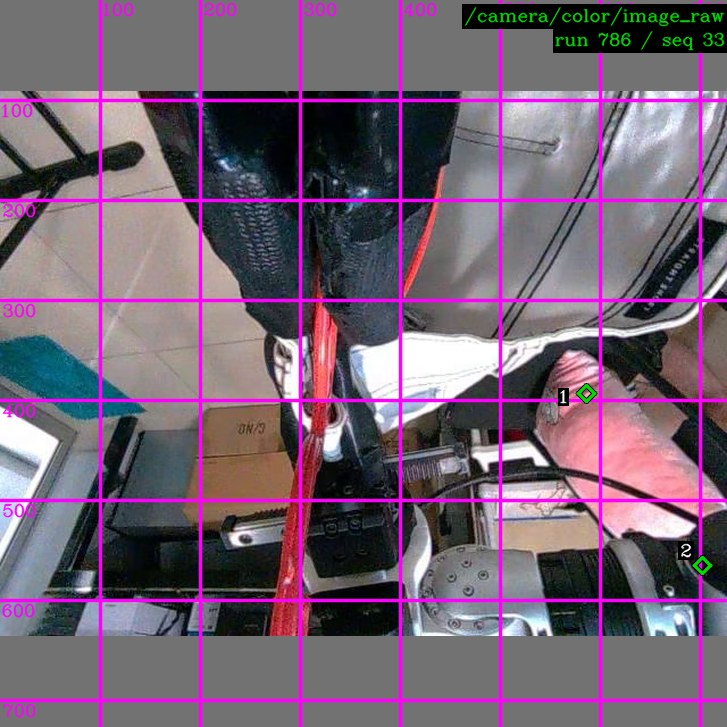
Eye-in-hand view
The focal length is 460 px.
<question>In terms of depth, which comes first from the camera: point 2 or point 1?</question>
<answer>point 2</answer>
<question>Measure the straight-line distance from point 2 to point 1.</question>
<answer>around 29.9 in</answer>
